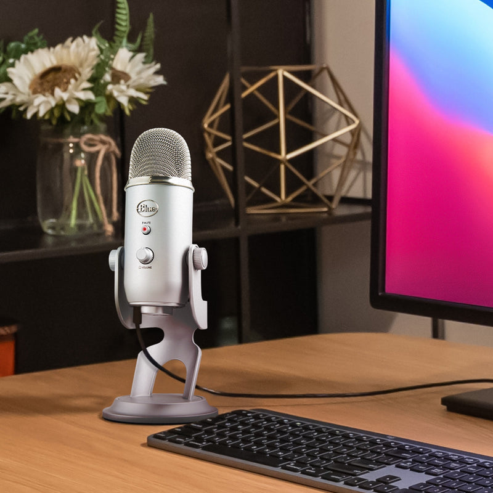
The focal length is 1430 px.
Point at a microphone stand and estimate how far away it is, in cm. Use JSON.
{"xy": [163, 353], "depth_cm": 139.7}
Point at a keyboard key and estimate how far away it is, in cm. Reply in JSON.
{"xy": [243, 455], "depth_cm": 125.1}
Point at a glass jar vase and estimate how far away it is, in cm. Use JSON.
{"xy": [77, 181], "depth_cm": 207.6}
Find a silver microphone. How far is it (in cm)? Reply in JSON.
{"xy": [158, 220], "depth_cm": 136.6}
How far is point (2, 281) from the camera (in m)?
2.290
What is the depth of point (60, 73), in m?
2.006
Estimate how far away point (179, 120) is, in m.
2.436
